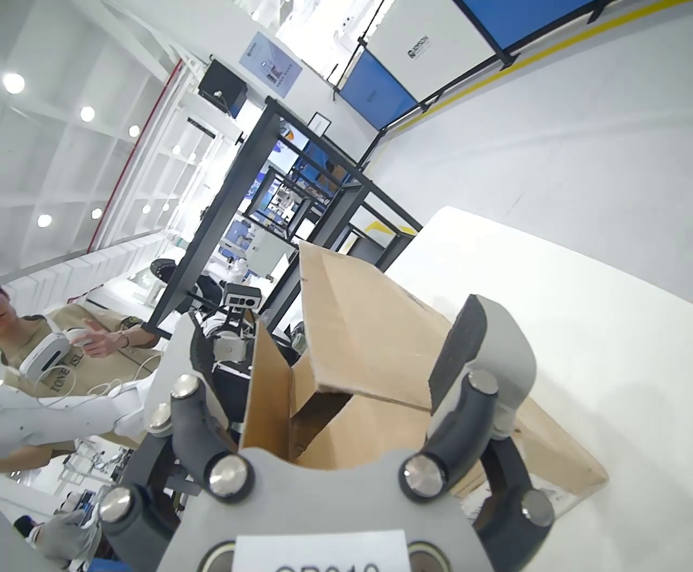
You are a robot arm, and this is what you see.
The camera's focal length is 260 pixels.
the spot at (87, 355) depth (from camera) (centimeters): 78.9
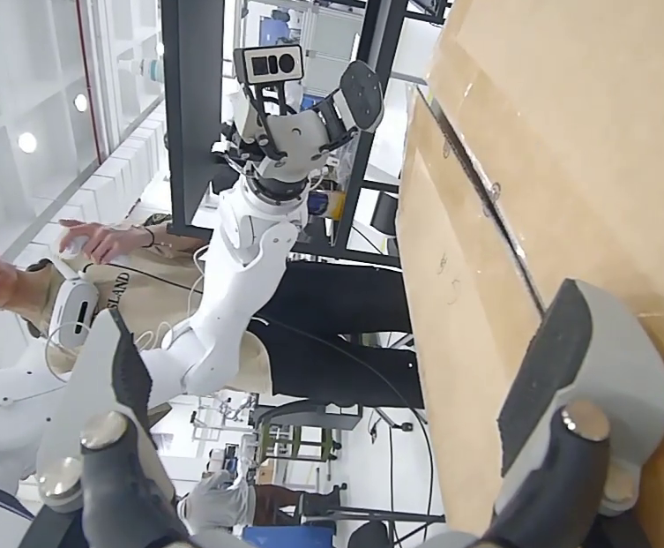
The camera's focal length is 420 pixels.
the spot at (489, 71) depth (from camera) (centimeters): 18.3
